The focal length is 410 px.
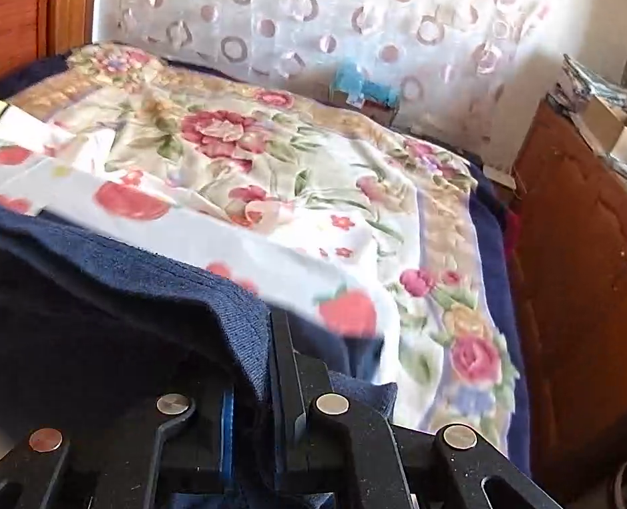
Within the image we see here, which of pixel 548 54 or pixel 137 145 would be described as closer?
pixel 137 145

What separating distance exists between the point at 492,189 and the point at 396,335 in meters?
1.030

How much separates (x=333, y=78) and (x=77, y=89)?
124.8 cm

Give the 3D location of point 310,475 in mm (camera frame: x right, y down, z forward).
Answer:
(1, 44, 74)

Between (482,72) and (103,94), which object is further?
(482,72)

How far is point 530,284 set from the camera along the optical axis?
4.913 feet

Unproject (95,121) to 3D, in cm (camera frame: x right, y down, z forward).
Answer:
(-54.5, -33.6, 90.1)

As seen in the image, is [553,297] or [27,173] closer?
[27,173]

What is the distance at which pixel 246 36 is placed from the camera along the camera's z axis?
179.3 cm

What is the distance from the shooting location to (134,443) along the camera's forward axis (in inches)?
2.78

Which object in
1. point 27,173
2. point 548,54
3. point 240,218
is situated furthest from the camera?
point 548,54

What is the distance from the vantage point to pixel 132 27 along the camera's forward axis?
1828mm

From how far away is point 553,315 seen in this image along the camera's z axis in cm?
127.1

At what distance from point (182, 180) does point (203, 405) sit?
0.803m

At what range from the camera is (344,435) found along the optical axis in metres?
0.079

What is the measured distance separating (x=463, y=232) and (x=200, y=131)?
71.8 cm

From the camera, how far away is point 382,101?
1.724m

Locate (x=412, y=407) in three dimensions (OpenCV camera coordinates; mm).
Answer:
(151, 225, 569)

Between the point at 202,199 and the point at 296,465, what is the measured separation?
748 millimetres

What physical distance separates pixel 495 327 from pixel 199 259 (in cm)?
64.5

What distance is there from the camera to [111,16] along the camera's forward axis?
5.903ft

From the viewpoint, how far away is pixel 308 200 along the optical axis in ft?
2.979

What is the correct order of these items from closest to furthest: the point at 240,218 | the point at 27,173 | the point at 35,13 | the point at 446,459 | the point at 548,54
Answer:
the point at 446,459, the point at 27,173, the point at 240,218, the point at 35,13, the point at 548,54
